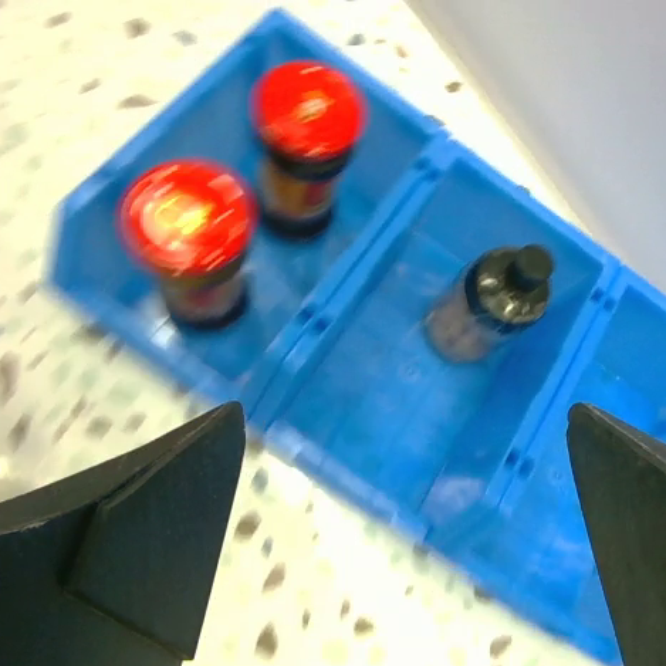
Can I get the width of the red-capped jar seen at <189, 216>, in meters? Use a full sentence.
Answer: Edge to edge, the red-capped jar seen at <189, 216> spans 0.06 m.
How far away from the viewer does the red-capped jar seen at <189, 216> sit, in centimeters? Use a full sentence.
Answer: The distance from the camera to the red-capped jar seen at <189, 216> is 30 cm.
